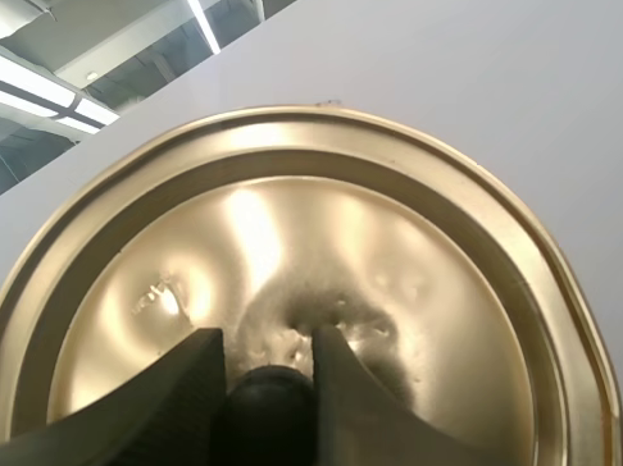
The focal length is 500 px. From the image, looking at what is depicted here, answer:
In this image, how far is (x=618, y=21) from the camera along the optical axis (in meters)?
0.345

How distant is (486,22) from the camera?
35.7 centimetres

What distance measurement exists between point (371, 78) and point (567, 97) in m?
0.134

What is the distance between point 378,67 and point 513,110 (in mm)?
98

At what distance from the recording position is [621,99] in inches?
12.92

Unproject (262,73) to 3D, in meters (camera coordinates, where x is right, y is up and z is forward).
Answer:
(-0.035, 0.115, 0.358)

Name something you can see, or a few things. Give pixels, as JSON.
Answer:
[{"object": "round golden metal lid", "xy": [286, 241]}]

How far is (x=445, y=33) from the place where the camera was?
35.7cm

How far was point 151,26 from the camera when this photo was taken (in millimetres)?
1672

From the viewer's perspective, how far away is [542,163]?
322mm

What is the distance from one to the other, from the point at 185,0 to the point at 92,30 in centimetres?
32.9

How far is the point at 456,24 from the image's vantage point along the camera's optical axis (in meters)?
0.358

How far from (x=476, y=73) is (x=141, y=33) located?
5.241 ft

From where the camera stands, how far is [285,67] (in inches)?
14.11

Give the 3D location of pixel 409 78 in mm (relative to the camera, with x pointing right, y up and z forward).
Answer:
(69, 109, 348)
